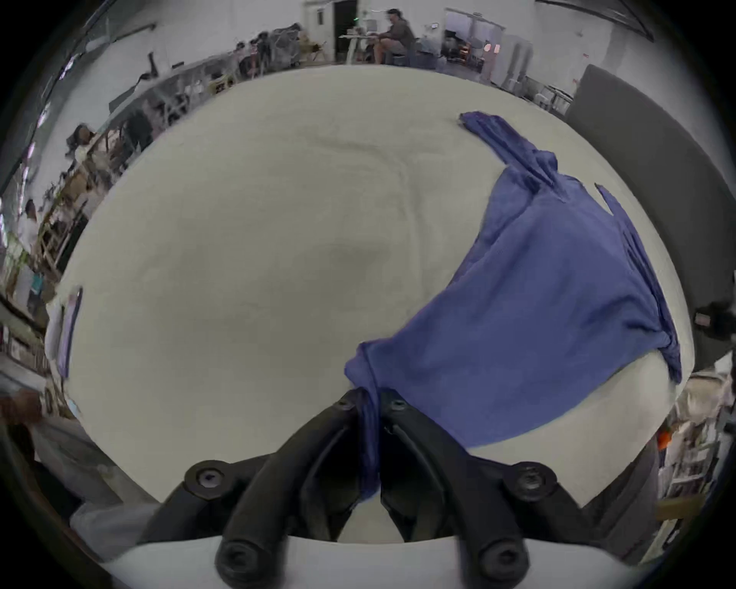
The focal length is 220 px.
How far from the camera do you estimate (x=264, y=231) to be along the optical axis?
186mm

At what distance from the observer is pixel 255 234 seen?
18.5 cm

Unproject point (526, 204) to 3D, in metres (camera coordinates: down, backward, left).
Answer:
(-0.113, -0.211, -0.197)

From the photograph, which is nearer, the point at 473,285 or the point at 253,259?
the point at 473,285

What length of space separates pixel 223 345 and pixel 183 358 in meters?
0.047

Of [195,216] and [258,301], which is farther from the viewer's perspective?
[195,216]

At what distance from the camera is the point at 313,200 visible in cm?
20.2

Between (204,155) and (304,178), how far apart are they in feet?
0.856

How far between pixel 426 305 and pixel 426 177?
15.8 centimetres

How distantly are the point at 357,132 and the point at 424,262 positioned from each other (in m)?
0.251

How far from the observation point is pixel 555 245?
0.128 meters

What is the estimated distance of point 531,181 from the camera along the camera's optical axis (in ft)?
0.745

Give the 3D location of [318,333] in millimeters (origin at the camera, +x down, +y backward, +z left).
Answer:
(27, -150, 35)

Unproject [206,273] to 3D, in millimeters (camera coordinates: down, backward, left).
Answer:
(-20, -168, 151)

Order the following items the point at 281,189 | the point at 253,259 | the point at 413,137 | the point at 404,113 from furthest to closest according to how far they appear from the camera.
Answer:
the point at 404,113 > the point at 413,137 > the point at 281,189 > the point at 253,259

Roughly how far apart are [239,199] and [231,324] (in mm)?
151

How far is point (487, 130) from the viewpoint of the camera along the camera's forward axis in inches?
11.21

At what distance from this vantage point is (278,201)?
203 mm

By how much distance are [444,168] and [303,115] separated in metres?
0.300

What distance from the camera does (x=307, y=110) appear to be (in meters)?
0.329

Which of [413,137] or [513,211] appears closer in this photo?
[513,211]

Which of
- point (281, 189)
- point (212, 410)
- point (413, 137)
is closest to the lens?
point (212, 410)

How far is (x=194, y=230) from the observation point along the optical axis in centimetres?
19.1
